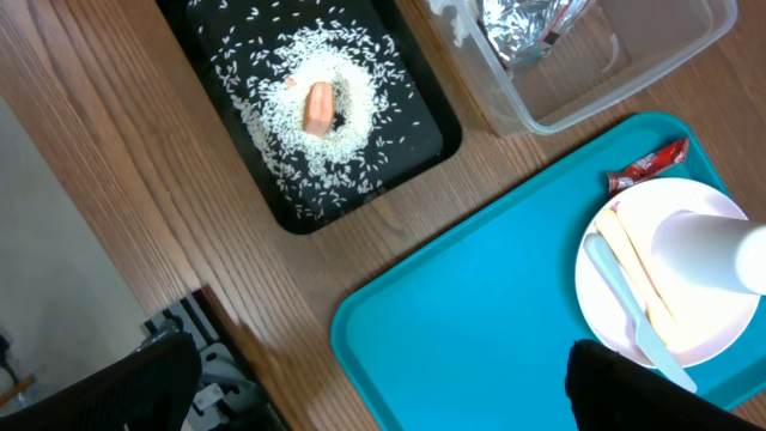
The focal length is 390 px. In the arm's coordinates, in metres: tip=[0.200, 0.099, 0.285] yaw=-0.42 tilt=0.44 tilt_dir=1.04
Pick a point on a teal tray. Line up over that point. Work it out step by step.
Teal tray: pixel (456, 333)
Going straight down, the gripper lands at: (369, 244)
Gap right in the image ≈ 0.088 m
Gap up in the image ≈ -0.089 m
Image right, in the arm's axes = (cos(yaw), sin(yaw)) = (cos(-0.42), sin(-0.42)) = (0.913, -0.408)
Image up, in the arm's axes = (-sin(yaw), cos(yaw)) = (0.408, 0.913)
Move = gap right × image right + gap up × image up = 0.088 × (0.913, -0.408) + (-0.089) × (0.408, 0.913) = (0.044, -0.117) m
Target = tip + move = (0.200, 0.099) + (0.044, -0.117) = (0.244, -0.018) m
Distance to move = √(0.044² + (-0.117)²) = 0.125 m
Lined up before moving (within 0.02 m)? 0.125 ≥ 0.02, so no
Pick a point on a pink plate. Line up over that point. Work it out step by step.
Pink plate: pixel (719, 311)
Going straight down, the gripper lands at: (369, 244)
Gap right in the image ≈ 0.350 m
Gap up in the image ≈ -0.065 m
Image right, in the arm's axes = (cos(yaw), sin(yaw)) = (cos(-0.42), sin(-0.42)) = (0.913, -0.408)
Image up, in the arm's axes = (-sin(yaw), cos(yaw)) = (0.408, 0.913)
Move = gap right × image right + gap up × image up = 0.350 × (0.913, -0.408) + (-0.065) × (0.408, 0.913) = (0.293, -0.202) m
Target = tip + move = (0.200, 0.099) + (0.293, -0.202) = (0.493, -0.103) m
Distance to move = √(0.293² + (-0.202)²) = 0.356 m
Lined up before moving (within 0.02 m)? 0.356 ≥ 0.02, so no
